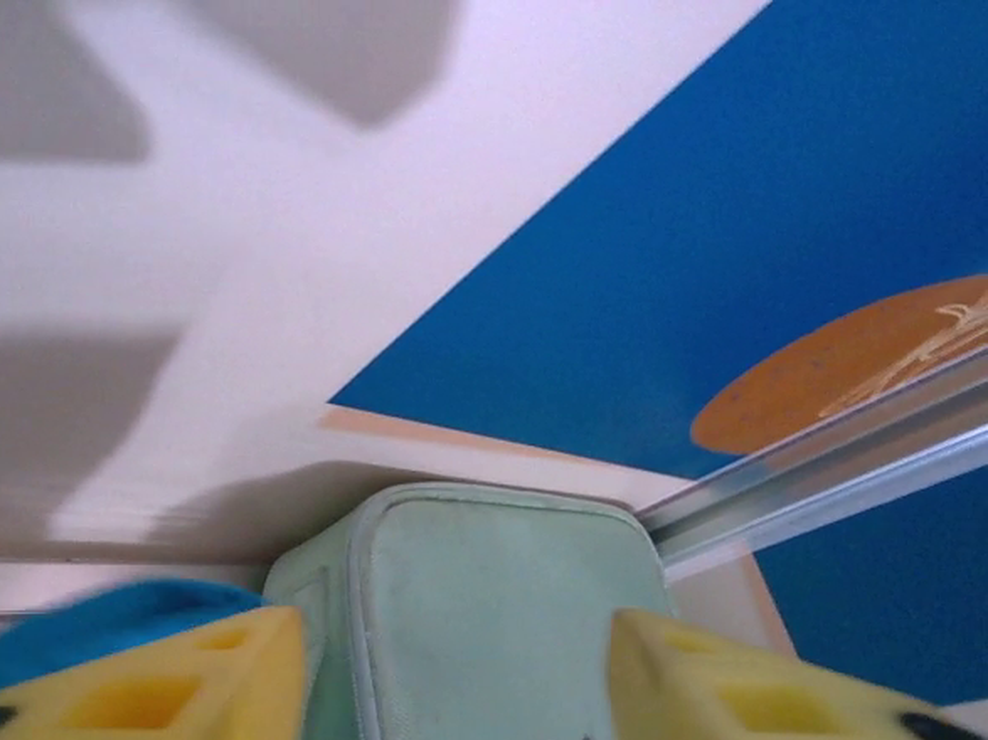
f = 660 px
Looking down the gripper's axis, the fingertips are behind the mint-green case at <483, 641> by 5.3 in.
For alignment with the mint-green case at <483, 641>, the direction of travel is right.
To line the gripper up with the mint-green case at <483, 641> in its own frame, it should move 0.5 in right and 5.6 in down.
